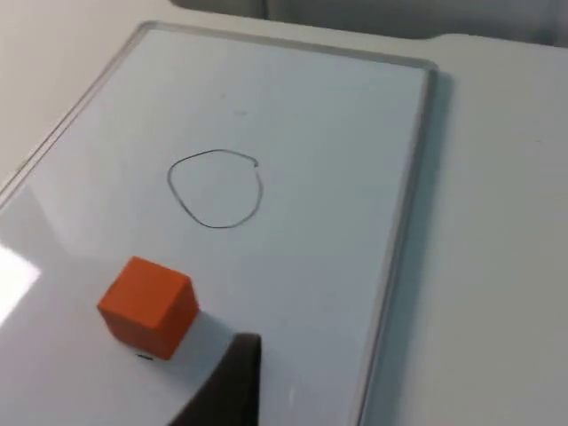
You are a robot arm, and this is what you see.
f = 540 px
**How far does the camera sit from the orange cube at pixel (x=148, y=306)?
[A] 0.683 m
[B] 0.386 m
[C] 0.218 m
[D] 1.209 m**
B

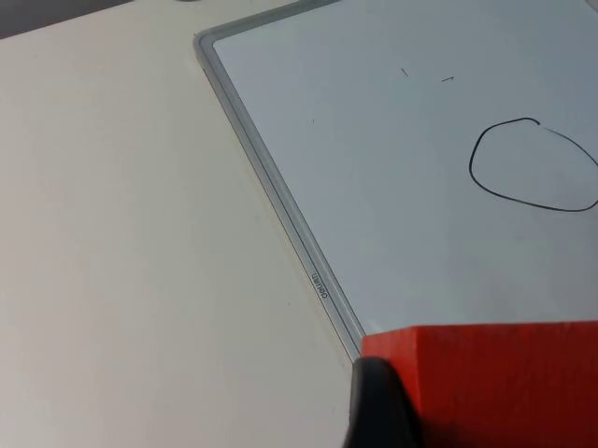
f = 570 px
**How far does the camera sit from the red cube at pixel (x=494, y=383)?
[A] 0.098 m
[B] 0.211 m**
A

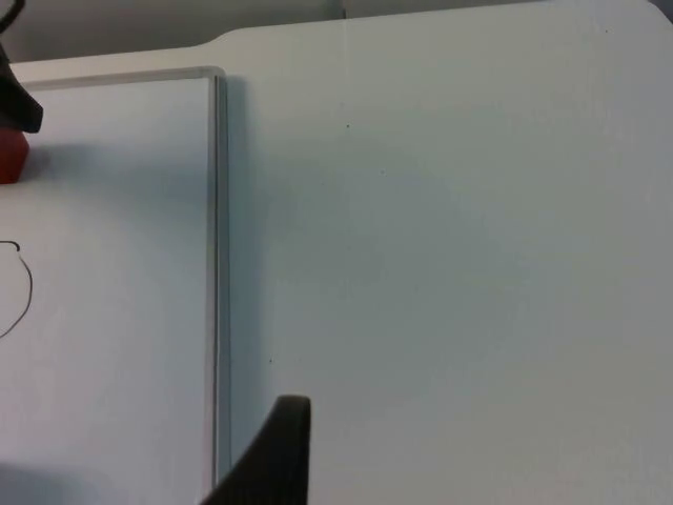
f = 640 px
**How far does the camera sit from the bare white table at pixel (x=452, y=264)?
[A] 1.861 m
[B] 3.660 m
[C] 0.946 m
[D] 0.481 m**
D

